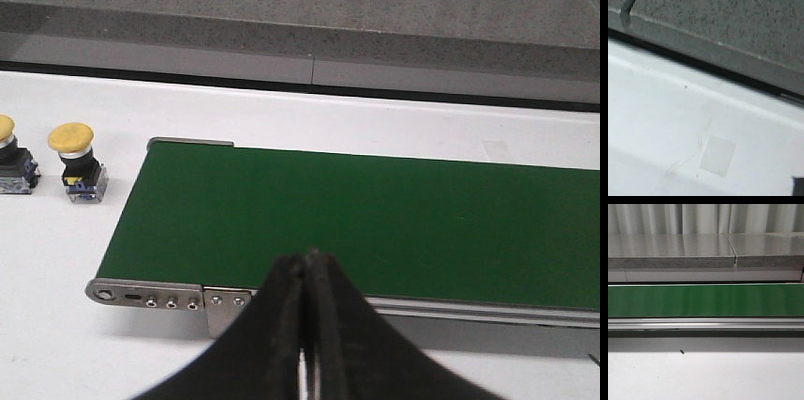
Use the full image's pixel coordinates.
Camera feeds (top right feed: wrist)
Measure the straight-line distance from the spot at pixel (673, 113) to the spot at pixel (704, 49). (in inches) 4
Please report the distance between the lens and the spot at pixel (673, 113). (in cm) 48
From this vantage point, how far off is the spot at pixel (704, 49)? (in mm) 428
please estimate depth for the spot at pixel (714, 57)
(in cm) 44
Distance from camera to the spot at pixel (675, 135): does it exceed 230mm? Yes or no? yes
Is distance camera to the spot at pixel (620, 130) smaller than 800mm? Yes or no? yes
